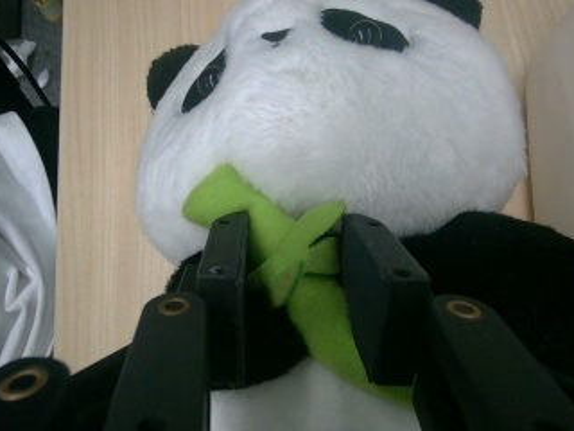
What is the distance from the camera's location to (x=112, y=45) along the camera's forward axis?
0.233m

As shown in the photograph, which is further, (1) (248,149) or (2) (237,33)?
(2) (237,33)

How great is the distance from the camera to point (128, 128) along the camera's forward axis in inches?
8.58

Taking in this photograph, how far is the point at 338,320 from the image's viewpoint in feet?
0.290

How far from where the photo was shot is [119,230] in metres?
0.202

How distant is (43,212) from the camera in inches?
11.39

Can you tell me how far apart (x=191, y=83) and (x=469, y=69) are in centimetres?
7.9

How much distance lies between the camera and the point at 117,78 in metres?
0.227

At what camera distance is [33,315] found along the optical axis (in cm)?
26.8

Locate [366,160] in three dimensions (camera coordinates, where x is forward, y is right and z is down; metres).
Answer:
(0.112, 0.022, -0.015)

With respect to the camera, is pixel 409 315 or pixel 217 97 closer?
pixel 409 315

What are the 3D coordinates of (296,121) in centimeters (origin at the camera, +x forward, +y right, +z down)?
(9.6, 0.2, -2.3)

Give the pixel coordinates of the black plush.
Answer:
[506, 272]

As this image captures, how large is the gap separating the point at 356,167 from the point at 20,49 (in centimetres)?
126.9

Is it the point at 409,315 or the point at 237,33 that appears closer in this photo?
the point at 409,315

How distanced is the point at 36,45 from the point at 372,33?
1.260 meters

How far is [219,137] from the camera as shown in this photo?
0.318 feet

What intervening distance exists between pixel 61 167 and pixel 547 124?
247 mm
